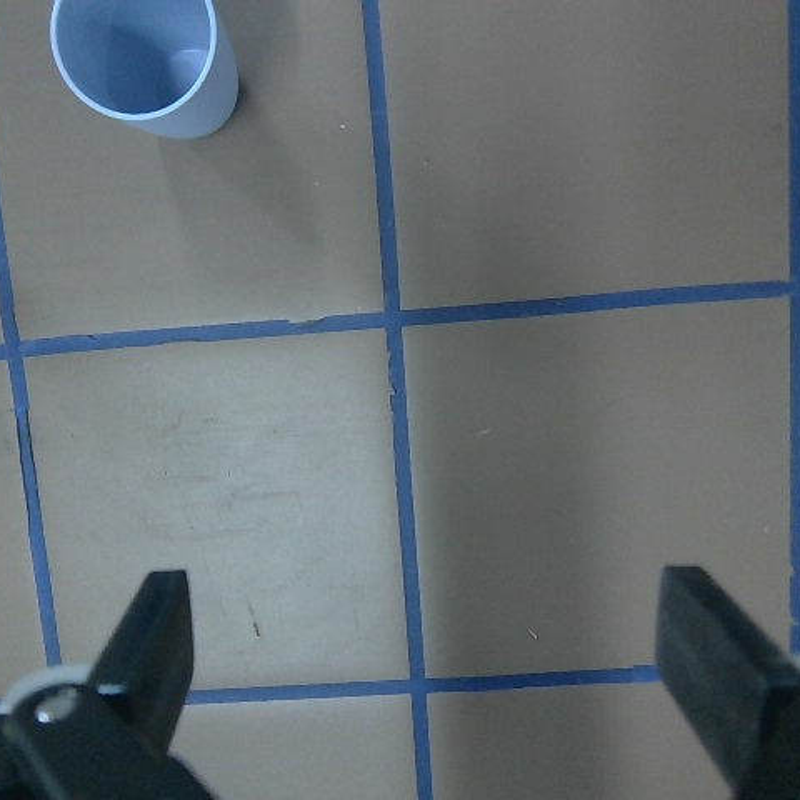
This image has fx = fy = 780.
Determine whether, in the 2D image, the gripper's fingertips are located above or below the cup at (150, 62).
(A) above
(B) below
B
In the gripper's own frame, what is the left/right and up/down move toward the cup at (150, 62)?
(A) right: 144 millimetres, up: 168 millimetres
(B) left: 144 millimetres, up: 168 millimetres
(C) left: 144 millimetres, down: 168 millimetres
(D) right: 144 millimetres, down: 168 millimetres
B
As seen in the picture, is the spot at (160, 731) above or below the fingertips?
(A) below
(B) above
A
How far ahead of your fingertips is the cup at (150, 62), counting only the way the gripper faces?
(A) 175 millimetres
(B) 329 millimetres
B
